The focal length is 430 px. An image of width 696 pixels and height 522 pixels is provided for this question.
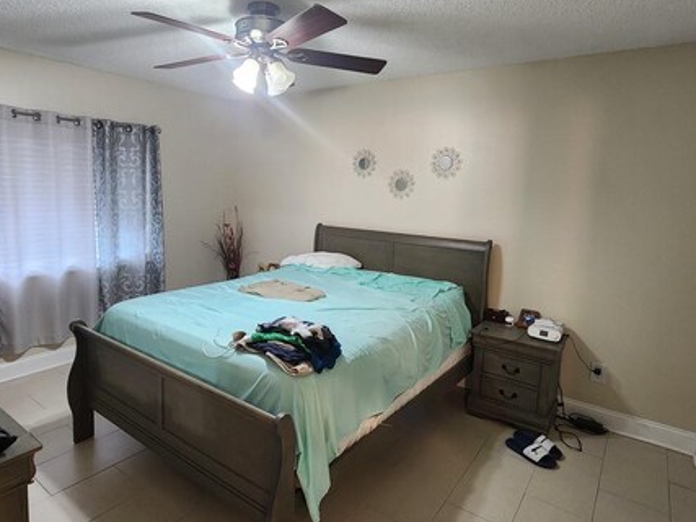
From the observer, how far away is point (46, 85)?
3213 millimetres

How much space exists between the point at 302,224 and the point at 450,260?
1.67 metres

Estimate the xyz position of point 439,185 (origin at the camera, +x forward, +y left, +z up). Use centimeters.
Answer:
(355, -74, 64)

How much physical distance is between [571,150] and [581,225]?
521 mm

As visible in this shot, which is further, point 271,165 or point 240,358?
point 271,165

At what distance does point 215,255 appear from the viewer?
4.86m

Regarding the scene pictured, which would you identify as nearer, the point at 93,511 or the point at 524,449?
the point at 93,511

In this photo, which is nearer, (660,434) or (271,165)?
(660,434)

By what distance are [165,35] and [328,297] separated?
6.69ft

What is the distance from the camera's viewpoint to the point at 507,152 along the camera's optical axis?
322 centimetres

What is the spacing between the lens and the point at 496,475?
2539mm

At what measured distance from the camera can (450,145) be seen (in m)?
3.46

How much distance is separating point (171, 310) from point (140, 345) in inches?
10.4

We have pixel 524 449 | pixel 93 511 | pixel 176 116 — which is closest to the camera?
pixel 93 511

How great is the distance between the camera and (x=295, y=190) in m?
4.44

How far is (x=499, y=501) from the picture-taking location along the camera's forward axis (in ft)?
7.67

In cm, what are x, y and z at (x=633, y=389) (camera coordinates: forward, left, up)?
(297, -187, -83)

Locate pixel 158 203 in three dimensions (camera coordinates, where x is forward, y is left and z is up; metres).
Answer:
(4.02, 1.83, 0.57)

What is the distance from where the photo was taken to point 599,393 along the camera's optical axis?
122 inches

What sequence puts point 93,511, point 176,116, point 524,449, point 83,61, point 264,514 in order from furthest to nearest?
point 176,116
point 83,61
point 524,449
point 93,511
point 264,514

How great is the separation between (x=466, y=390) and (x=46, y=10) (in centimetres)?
357

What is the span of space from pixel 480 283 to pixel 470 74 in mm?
1620

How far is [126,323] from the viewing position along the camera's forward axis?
94.6 inches
